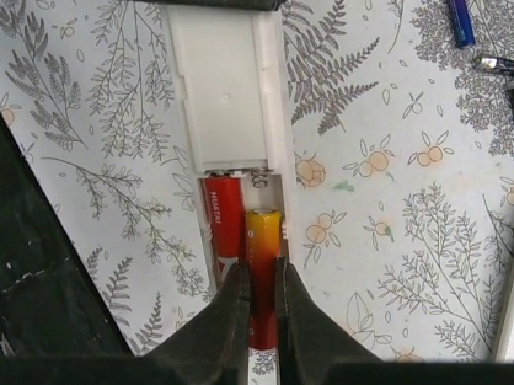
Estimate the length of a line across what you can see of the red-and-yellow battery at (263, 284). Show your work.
Real size ~ 4.3 cm
Edges: (263, 210), (263, 348)
Size in pixels = 348 - 210 = 138 px
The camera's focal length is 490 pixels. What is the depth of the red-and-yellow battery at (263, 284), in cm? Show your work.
Depth = focal length * real size / size in pixels = 490 * 4.3 / 138 = 15.3 cm
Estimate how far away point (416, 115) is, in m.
0.306
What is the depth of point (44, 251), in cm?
30.9
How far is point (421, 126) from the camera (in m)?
0.307
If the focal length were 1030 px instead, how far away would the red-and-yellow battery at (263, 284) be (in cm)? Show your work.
Depth = focal length * real size / size in pixels = 1030 * 4.3 / 138 = 32.1 cm
